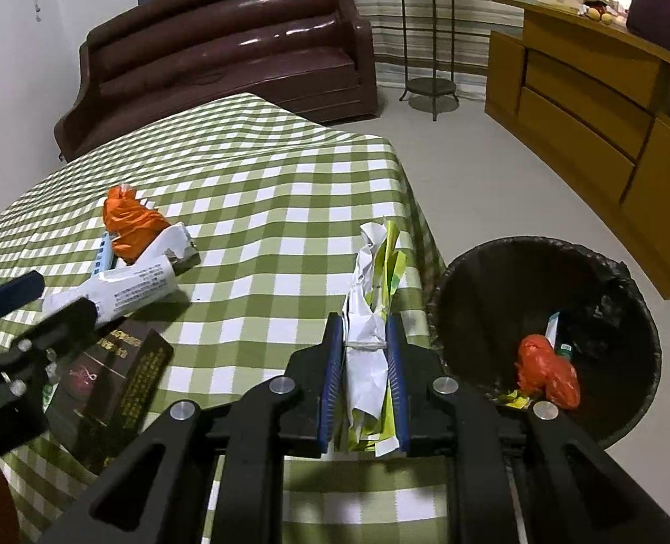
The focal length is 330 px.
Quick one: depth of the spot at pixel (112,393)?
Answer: 12.3 cm
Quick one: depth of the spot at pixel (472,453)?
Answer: 5.5 cm
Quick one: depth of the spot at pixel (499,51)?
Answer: 110.9 cm
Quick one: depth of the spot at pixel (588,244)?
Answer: 83.7 cm
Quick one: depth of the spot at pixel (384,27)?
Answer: 154.8 cm
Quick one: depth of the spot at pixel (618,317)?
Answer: 22.3 cm
